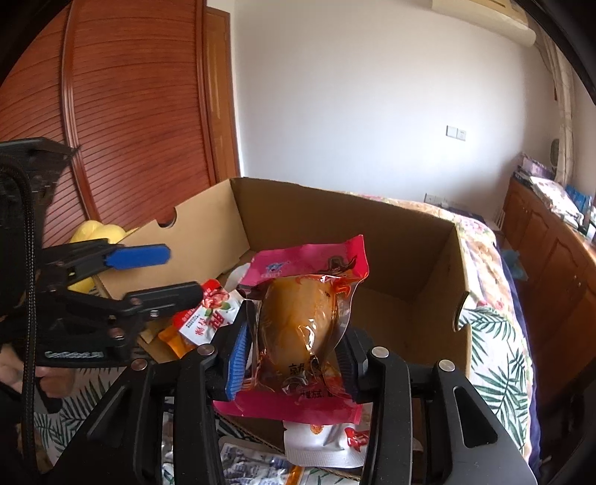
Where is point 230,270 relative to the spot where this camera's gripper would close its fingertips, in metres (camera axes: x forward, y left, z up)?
(0.207, 0.094, 0.001)

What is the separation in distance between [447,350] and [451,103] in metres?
1.88

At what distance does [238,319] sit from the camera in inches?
3.87

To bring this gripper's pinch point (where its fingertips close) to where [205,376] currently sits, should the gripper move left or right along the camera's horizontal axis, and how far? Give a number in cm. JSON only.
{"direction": "left", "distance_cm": 3.1}

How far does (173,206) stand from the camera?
96.7cm

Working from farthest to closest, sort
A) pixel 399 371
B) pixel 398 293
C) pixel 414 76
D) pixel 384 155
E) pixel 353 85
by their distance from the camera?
pixel 384 155, pixel 353 85, pixel 414 76, pixel 398 293, pixel 399 371

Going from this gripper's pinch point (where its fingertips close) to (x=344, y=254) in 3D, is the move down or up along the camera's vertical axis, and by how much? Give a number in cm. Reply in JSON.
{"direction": "up", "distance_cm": 3.2}

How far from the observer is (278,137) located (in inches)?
75.49

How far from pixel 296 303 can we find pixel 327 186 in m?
2.02

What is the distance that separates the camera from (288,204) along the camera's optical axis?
29.1 cm

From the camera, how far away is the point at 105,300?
89mm

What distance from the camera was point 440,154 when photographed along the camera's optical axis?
4.644ft

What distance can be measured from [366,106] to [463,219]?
1127mm

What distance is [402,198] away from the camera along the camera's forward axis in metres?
1.77

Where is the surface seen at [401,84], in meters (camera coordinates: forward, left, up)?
(1.247, -0.815, 1.211)

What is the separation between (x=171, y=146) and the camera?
869 mm

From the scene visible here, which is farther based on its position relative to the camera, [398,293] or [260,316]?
[398,293]

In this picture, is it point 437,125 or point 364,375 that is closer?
point 364,375

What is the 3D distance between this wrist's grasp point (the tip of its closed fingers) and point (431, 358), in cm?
11.4

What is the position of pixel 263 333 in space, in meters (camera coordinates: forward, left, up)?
(0.093, 0.012, -0.037)

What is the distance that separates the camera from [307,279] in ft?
0.35

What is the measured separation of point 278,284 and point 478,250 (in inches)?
40.77

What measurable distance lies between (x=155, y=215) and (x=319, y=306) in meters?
1.01

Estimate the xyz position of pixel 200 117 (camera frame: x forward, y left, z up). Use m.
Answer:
(0.962, 0.464, 0.655)

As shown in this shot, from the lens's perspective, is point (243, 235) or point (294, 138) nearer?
point (243, 235)

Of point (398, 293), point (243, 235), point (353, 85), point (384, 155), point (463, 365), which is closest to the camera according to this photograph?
point (463, 365)

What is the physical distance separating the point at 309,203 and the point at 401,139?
1678mm
